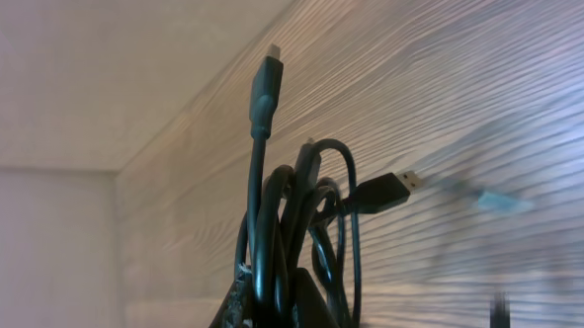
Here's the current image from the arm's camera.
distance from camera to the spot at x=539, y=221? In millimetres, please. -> 242 mm
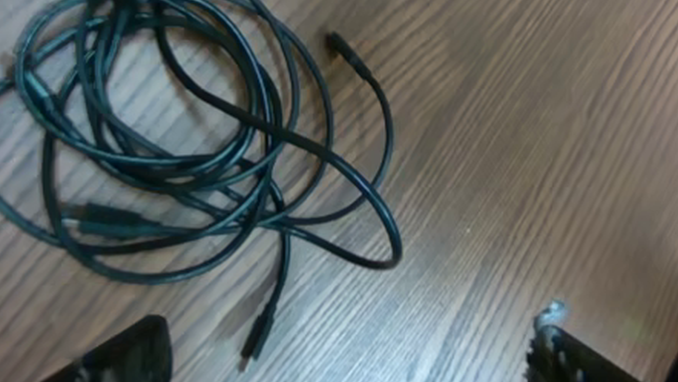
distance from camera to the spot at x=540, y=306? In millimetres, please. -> 349 mm
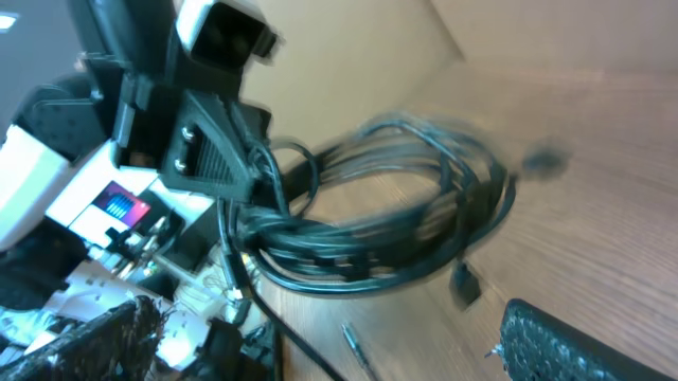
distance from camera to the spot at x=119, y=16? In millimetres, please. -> 221 mm
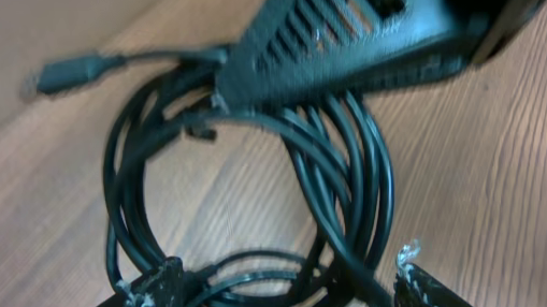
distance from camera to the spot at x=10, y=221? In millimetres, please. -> 385 mm
